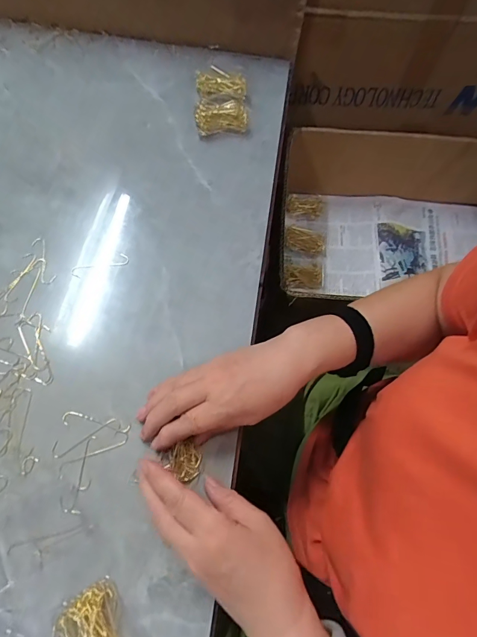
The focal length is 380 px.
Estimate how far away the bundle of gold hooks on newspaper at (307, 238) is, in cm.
69.5
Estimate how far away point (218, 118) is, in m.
0.509
